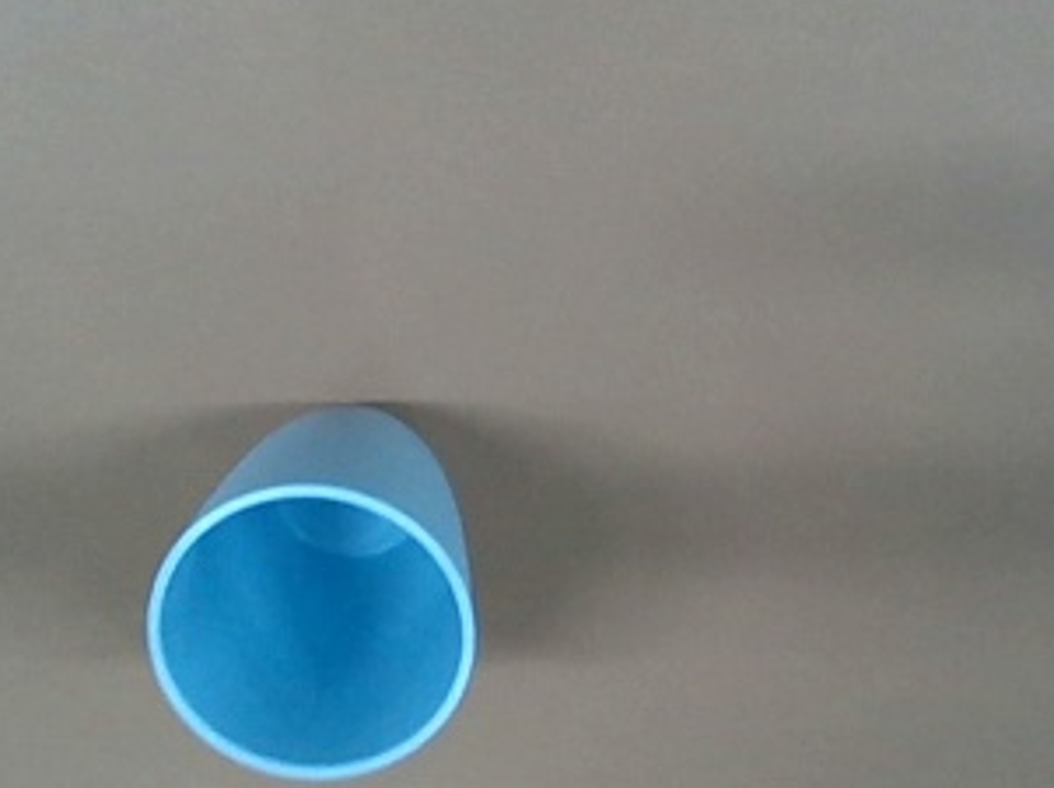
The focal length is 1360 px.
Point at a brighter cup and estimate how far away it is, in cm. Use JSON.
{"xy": [316, 604], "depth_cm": 41.0}
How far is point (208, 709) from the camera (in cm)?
34.1
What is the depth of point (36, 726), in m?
0.46
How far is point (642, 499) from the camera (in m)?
0.43
